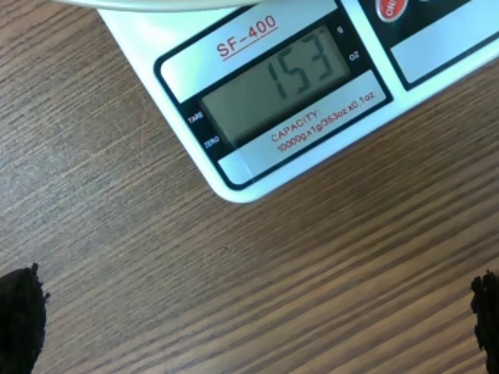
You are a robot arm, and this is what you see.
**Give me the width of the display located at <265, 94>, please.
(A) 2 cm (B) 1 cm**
(A) 2 cm

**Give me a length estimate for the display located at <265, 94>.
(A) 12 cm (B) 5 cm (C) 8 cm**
(B) 5 cm

